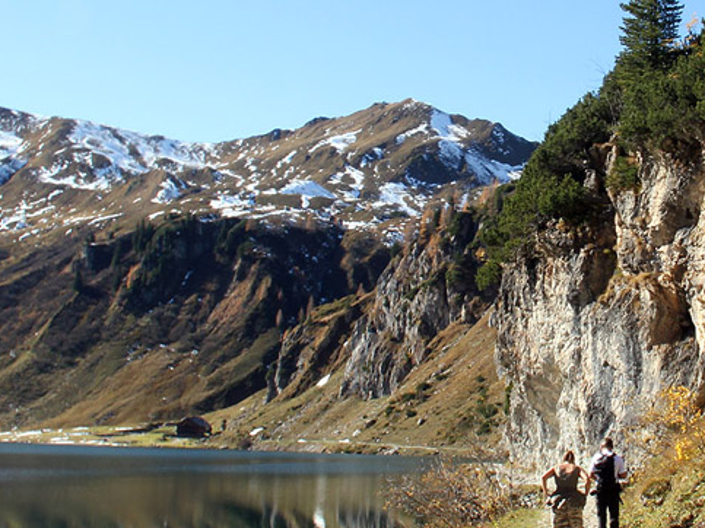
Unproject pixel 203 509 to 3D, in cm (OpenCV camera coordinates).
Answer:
(-1015, 1686, 6933)

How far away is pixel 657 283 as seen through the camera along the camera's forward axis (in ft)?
171

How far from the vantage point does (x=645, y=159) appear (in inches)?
2157

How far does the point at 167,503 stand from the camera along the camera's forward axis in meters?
73.4

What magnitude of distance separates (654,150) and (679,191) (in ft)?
12.3

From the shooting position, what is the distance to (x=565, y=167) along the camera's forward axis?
6545cm

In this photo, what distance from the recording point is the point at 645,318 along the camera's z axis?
5279cm

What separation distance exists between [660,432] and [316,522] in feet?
87.4

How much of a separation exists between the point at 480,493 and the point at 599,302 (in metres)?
21.8

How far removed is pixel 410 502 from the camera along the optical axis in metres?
44.3

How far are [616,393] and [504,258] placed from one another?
73.5 feet

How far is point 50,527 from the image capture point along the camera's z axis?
192ft

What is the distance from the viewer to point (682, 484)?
2450 centimetres

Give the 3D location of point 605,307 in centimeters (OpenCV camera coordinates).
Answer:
(1494, 252, 5777)

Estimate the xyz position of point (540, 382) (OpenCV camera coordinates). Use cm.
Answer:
(1388, 870, 7234)

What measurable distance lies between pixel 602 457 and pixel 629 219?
36206 mm

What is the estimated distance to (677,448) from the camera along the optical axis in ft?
105
